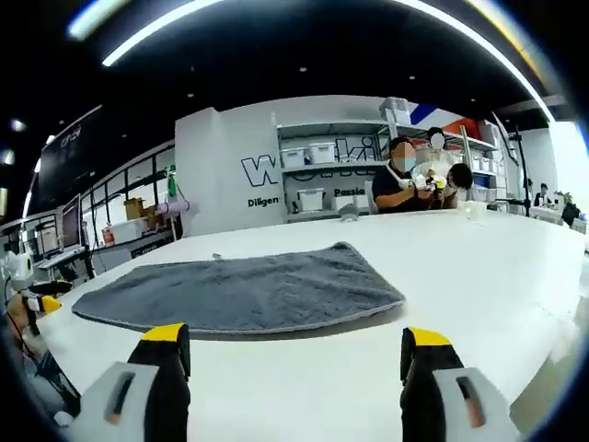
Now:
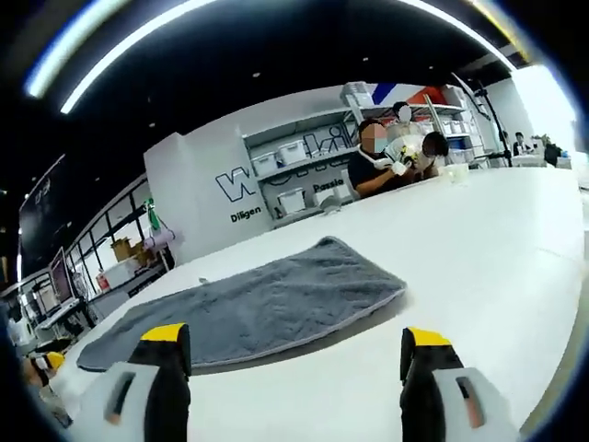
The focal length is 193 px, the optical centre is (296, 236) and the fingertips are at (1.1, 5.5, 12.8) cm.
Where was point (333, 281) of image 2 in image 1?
[342, 282]
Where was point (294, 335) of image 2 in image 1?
[302, 320]
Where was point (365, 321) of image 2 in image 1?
[366, 321]
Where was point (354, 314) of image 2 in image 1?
[358, 313]
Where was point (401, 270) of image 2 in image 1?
[404, 285]
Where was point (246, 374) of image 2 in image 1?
[254, 346]
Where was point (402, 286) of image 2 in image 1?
[401, 299]
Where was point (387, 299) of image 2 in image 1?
[388, 306]
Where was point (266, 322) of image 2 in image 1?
[278, 305]
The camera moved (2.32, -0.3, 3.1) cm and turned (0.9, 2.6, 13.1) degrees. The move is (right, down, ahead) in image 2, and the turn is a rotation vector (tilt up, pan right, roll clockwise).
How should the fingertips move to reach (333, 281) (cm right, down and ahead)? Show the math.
Match in image 1: (342, 282)
Lens distortion: too large to triangulate
Estimated depth ≈ 26.9 cm
Right of the camera ≈ 5.3 cm
Down from the camera ≈ 6.4 cm
Offset = (right, down, depth) - fingertips = (5.3, 6.4, 26.9) - (1.1, 5.5, 12.8) = (4.2, 0.9, 14.1) cm
Between the fingers? no
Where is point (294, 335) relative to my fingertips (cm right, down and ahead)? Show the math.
Match in image 1: (302, 320)
Lens distortion: too large to triangulate
Estimated depth ≈ 18.3 cm
Right of the camera ≈ -0.3 cm
Down from the camera ≈ 10.3 cm
Offset = (right, down, depth) - fingertips = (-0.3, 10.3, 18.3) - (1.1, 5.5, 12.8) = (-1.4, 4.8, 5.5) cm
Between the fingers? no
